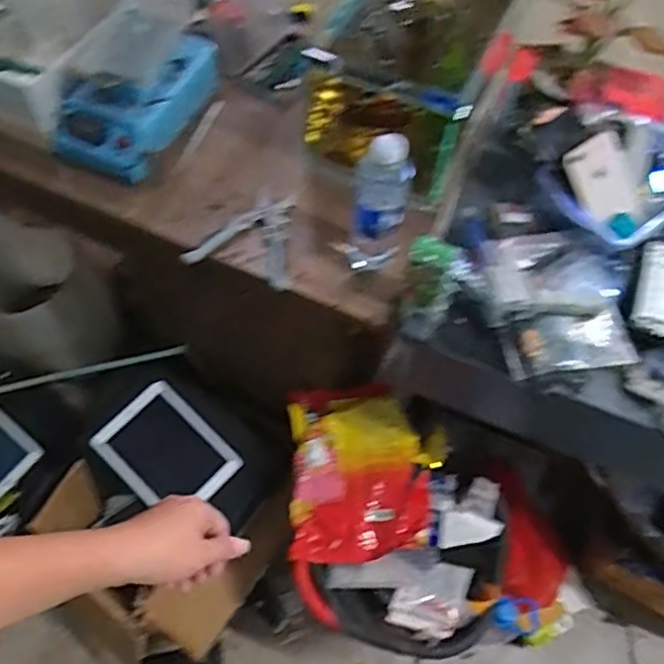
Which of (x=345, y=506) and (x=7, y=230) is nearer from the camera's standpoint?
(x=345, y=506)

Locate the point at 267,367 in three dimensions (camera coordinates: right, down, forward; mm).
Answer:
(-120, 67, 1204)

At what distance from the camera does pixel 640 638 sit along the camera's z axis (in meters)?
1.299

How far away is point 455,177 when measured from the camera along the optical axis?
1.005 metres

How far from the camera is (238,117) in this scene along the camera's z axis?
0.982 m

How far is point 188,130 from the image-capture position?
3.115 ft

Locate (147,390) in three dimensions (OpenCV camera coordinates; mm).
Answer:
(-353, 111, 1235)

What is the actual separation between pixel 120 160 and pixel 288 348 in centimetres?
44.6

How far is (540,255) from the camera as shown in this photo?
86.0cm

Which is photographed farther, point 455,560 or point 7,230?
point 7,230

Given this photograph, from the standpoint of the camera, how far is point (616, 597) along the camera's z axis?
126.5 cm

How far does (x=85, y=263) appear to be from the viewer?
4.597 ft

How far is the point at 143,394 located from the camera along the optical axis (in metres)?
1.229

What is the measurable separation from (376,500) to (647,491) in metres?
0.492

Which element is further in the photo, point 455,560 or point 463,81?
point 455,560

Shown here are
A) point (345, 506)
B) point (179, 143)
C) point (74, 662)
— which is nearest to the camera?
point (179, 143)

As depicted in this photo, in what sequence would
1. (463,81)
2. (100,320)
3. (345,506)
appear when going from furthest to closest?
(100,320), (345,506), (463,81)

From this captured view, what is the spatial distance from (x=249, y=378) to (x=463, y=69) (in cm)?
66.9

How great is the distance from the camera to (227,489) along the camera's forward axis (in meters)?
1.246

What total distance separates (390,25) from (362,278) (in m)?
0.351

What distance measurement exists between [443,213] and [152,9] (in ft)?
1.661

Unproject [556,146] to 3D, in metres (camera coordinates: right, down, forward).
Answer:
(0.300, -0.247, 0.859)

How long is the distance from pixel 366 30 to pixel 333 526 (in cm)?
74.0
